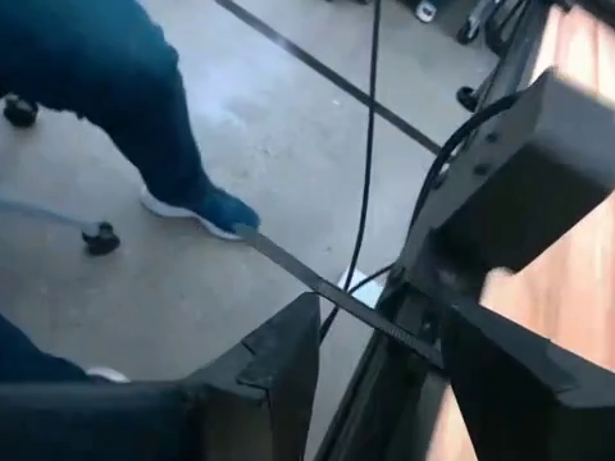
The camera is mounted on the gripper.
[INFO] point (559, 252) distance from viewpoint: 15.5cm.
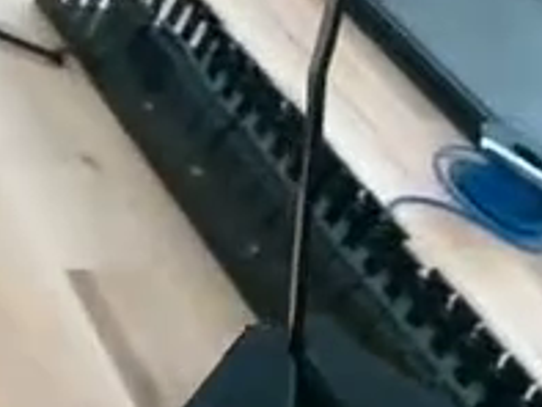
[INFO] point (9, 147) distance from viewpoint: 33.6cm.
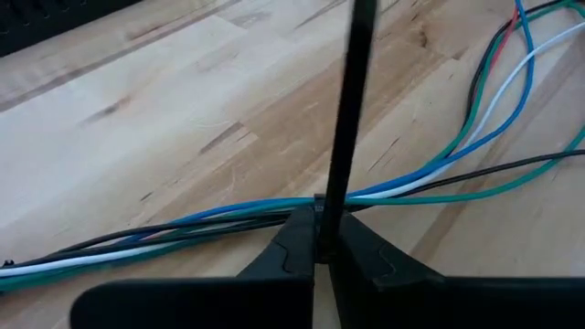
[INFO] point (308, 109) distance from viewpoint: 16.7cm.
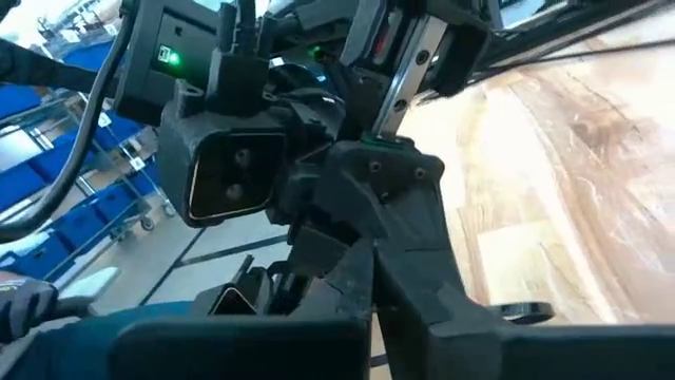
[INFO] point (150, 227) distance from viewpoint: 296.1cm.
